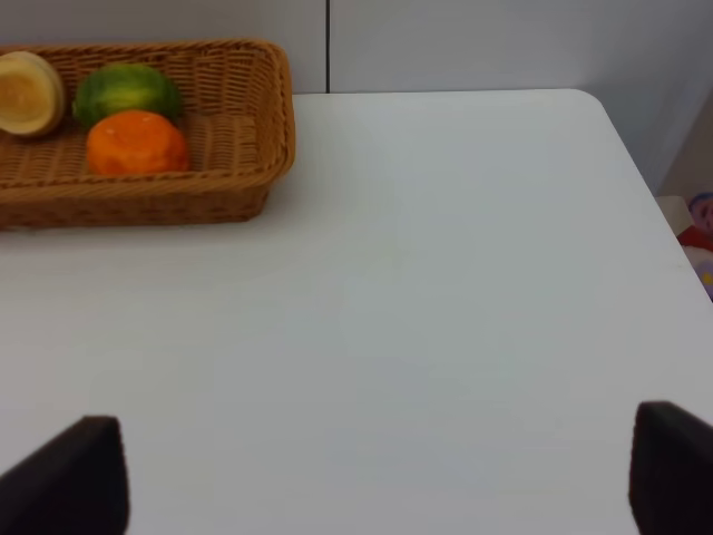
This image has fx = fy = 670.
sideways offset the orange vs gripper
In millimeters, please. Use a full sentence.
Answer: The lateral offset of the orange from the gripper fingertips is 167 millimetres left.
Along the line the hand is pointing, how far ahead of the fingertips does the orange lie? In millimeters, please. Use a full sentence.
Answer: Moving straight along its axis, the tool tip reaches the level of the orange after 405 millimetres.
